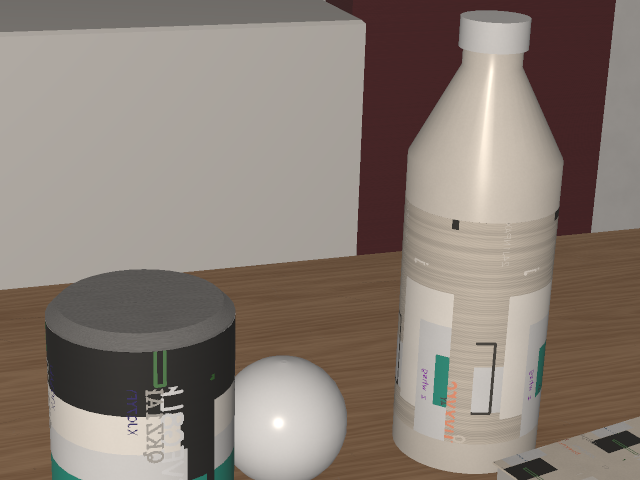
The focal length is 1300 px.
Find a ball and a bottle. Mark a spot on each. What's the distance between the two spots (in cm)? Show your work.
Ball: at (287, 419), depth ≈ 54.4 cm
Bottle: at (477, 259), depth ≈ 55.4 cm
Offset in the image plane ≈ 10.5 cm
Depth offset = 55.4 − 54.4 = 1.0 cm
Total distance = √(offset in the image plane² + depth offset²) = √(10.5² + 1.0²) = 10.5 cm
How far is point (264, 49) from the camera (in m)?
1.409
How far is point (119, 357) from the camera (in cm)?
42.6
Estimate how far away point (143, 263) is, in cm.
144.5
